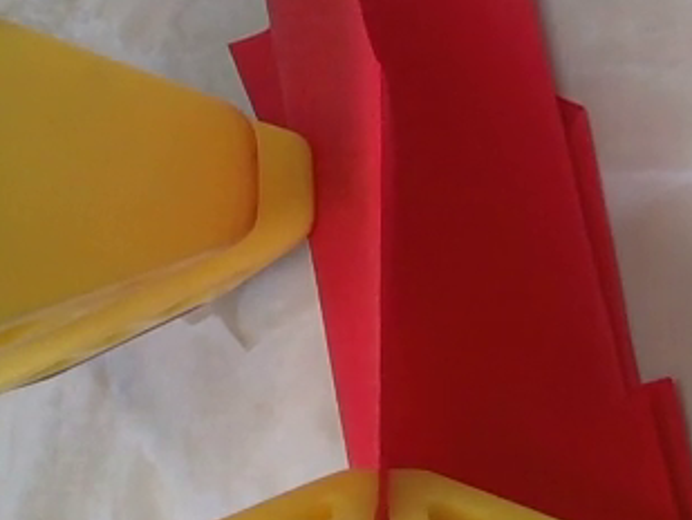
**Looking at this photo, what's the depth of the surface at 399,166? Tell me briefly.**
Roughly 12.3 centimetres.

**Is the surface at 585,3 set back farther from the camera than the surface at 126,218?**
Yes.

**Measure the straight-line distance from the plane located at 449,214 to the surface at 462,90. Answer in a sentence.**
It's about 1.9 centimetres.

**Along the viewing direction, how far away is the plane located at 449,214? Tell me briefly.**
Maybe 11.4 centimetres.

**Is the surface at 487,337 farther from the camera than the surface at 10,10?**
No.

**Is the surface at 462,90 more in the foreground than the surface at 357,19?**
Yes.

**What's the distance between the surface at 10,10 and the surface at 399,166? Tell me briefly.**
Best guess: 33.6 centimetres.

